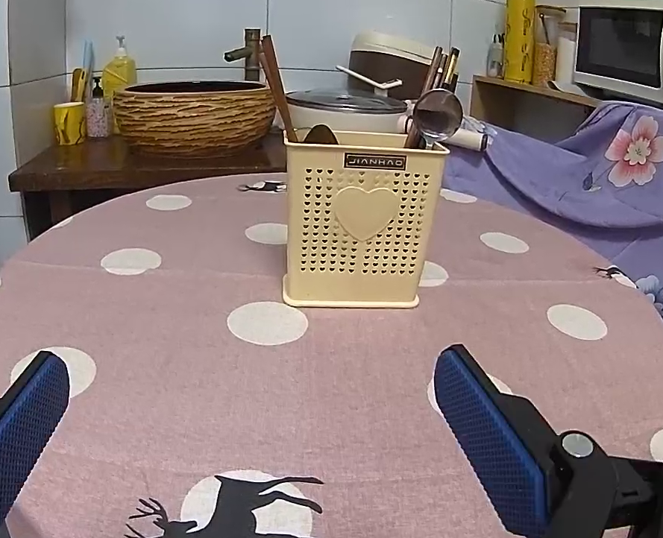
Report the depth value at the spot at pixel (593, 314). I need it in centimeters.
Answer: 44.9 cm.
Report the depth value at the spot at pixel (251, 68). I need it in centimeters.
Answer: 114.2 cm.
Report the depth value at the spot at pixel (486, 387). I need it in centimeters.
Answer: 9.7 cm.
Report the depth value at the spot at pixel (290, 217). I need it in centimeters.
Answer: 39.4 cm.
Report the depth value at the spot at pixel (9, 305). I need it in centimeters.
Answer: 36.6 cm.
